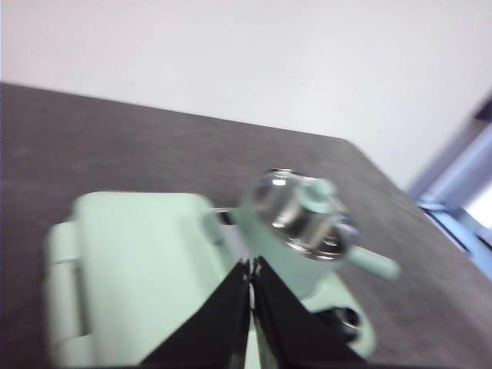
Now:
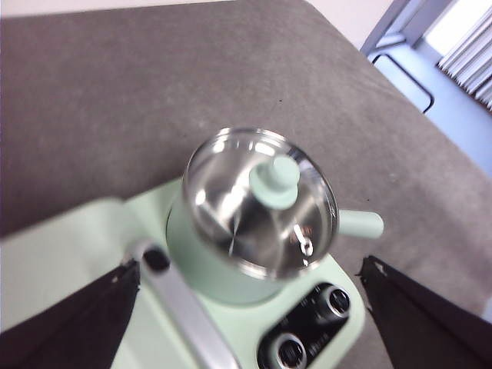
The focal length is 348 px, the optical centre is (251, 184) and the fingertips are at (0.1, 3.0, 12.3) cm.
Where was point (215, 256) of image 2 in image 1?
[268, 230]
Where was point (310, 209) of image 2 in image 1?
[338, 222]
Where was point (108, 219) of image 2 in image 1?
[193, 202]
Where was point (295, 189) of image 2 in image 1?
[329, 203]
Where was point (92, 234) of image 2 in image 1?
[182, 206]
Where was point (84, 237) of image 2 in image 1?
[177, 206]
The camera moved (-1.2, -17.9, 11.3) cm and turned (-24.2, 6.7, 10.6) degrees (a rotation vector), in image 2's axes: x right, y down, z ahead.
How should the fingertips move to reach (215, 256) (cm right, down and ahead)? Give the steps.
Same point in image 1: (268, 230)
Lens distortion: small
Corrected for the turn = (268, 230) rotated by (24.2, -6.7, -10.6) degrees = (221, 80)
Shift in y = 80 - 256 = -176 px
Pixels from centre = 80 - 184 = -104 px
Depth = (focal length * move down - pixels from centre * move ahead) / shift = (348 * (-17.9) - (-104) * 11.3) / (-176) = (-6229.2 - (-1175.2)) / (-176) = -5054 / (-176) = 28.7 cm
Right of the camera = (x - centre x) * depth / focal length = (215 - 251) * 28.7 / 348 = -3.0 cm
Down from the camera = (y - centre y) * depth / focal length = (256 - 184) * 28.7 / 348 = 5.9 cm
From the fingertips = (right, down, depth) - fingertips = (-3.0, 5.9, 28.7) - (0.1, 3.0, 12.3) = (-3.1, 2.9, 16.4) cm
Would the fingertips close on that exact spot? no
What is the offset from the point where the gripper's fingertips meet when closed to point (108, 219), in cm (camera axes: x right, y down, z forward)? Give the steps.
Same point in image 1: (193, 202)
Lens distortion: small
Corrected for the turn = (193, 202) rotated by (24.2, -6.7, -10.6) degrees = (135, 64)
Shift in y = 64 - 219 = -155 px
Pixels from centre = 64 - 184 = -120 px
Depth = (focal length * move down - pixels from centre * move ahead) / shift = (348 * (-17.9) - (-120) * 11.3) / (-155) = (-6229.2 - (-1356)) / (-155) = -4873.2 / (-155) = 31.4 cm
Right of the camera = (x - centre x) * depth / focal length = (108 - 251) * 31.4 / 348 = -12.9 cm
Down from the camera = (y - centre y) * depth / focal length = (219 - 184) * 31.4 / 348 = 3.2 cm
From the fingertips = (right, down, depth) - fingertips = (-12.9, 3.2, 31.4) - (0.1, 3.0, 12.3) = (-13.0, 0.2, 19.1) cm
Would the fingertips close on that exact spot? no
